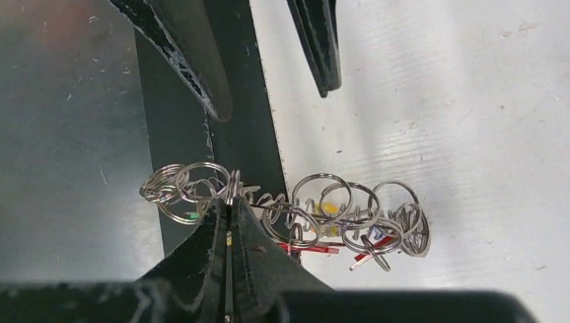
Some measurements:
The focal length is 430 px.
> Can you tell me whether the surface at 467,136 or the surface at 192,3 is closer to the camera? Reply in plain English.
The closer one is the surface at 192,3.
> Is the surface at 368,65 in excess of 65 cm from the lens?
no
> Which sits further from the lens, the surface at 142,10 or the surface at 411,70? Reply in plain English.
The surface at 411,70, by depth.
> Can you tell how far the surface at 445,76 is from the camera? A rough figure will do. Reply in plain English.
34 cm.
